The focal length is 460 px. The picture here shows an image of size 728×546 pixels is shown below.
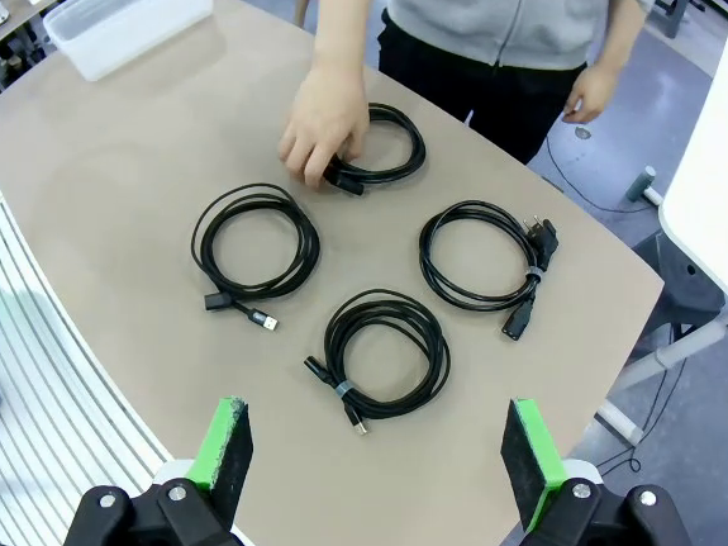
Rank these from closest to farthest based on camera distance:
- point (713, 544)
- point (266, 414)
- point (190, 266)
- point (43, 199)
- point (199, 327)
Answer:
point (266, 414)
point (199, 327)
point (190, 266)
point (43, 199)
point (713, 544)

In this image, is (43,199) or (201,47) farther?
(201,47)

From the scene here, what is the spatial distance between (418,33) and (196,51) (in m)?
0.405

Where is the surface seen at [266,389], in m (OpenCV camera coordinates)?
(-0.107, 0.127, 0.481)

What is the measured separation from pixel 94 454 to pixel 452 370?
0.534 m

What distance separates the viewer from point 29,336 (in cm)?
64.2

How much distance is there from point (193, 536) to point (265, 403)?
16.24 inches

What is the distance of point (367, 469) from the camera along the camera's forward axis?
0.446 metres

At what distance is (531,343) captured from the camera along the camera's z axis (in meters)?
0.513

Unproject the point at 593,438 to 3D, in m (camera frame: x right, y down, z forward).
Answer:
(0.751, 0.534, 1.297)

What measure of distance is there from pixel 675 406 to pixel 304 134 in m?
1.575

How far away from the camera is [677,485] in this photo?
1.208 meters

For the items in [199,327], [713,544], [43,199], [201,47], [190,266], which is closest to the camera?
[199,327]

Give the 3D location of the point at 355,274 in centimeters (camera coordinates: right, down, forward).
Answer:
(-1.1, 0.1, 54.6)

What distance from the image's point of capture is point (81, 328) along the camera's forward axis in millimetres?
503

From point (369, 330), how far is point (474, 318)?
0.409ft

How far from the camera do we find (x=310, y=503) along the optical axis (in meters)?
0.428

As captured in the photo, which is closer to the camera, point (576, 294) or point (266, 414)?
point (266, 414)

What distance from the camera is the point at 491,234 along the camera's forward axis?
0.576m

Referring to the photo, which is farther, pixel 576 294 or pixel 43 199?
pixel 43 199

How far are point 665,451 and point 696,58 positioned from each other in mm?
2674

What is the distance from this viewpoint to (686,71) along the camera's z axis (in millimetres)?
2224

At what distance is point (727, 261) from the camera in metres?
0.583
